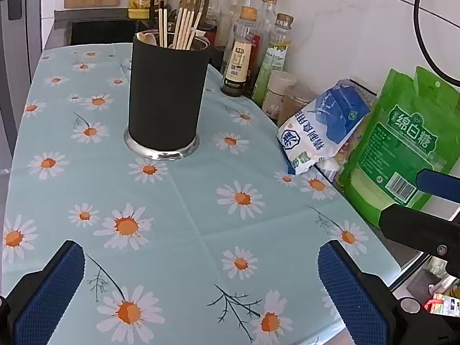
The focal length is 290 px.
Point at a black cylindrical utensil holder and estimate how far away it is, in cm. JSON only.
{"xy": [166, 76], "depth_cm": 35.3}
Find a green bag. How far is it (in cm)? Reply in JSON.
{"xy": [420, 125], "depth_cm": 31.1}
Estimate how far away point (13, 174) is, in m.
0.34
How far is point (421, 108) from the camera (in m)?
0.31
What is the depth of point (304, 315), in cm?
25.9
